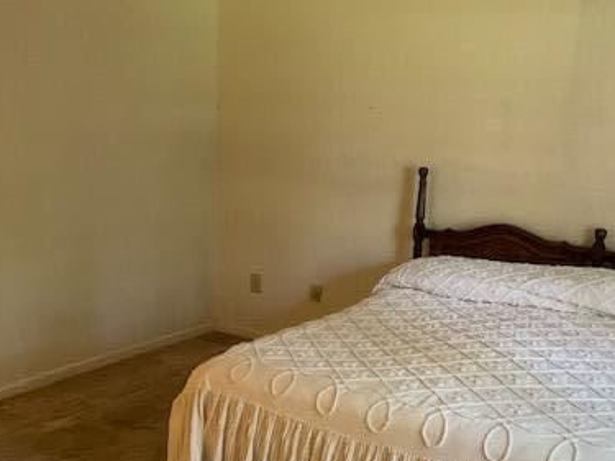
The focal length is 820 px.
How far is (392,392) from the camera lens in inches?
108

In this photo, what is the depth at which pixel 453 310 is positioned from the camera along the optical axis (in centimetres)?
382

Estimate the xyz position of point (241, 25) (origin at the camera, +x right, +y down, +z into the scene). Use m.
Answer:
(-0.42, -1.32, 5.30)

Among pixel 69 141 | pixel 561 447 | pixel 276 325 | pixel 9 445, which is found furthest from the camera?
pixel 276 325

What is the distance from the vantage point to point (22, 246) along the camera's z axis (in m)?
4.37

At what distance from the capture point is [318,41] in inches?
196

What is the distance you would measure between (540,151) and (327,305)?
63.3 inches

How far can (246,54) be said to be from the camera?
5.31m

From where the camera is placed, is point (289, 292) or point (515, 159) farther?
point (289, 292)

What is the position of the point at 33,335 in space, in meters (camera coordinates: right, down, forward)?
(-1.52, 0.58, 4.48)

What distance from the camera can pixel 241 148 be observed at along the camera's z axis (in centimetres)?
543

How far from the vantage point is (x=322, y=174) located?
507 cm

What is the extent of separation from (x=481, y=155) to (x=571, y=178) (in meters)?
0.49

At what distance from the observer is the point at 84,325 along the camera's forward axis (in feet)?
15.6

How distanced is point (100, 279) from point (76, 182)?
23.9 inches

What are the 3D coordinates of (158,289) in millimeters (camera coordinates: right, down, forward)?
(-961, 380, 5226)

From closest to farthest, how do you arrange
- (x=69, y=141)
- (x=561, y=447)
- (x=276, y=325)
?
(x=561, y=447)
(x=69, y=141)
(x=276, y=325)

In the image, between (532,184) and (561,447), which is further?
(532,184)

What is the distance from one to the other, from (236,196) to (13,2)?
192cm

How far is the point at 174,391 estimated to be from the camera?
4487 mm

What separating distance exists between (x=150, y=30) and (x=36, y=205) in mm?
1315

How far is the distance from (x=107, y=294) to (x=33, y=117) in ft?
3.79

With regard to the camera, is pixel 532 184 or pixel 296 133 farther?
pixel 296 133
